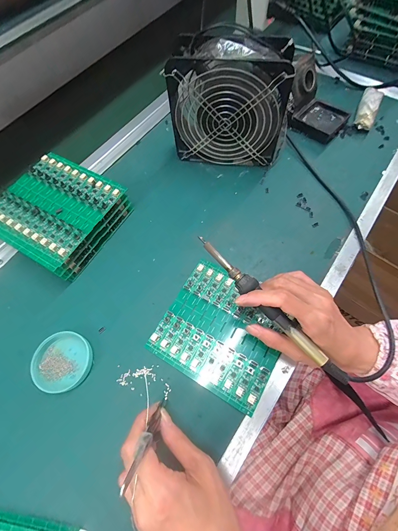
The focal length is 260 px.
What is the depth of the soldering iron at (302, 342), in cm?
27.1
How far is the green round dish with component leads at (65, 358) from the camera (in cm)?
30.4
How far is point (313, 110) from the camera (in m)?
0.378
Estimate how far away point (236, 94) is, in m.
0.333
